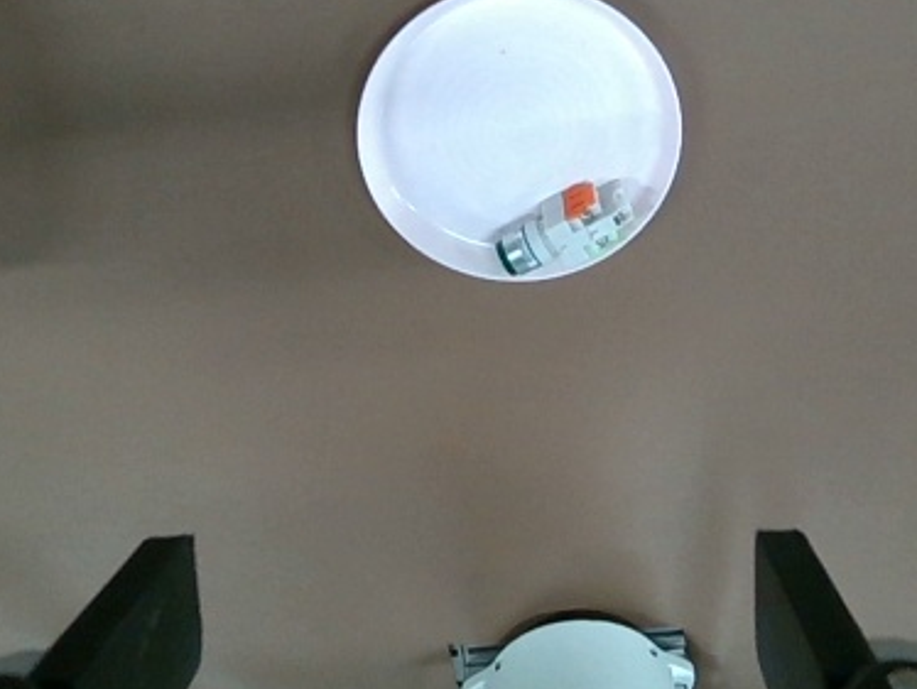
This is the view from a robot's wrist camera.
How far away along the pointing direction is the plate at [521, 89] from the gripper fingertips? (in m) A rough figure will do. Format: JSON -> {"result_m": 0.39}
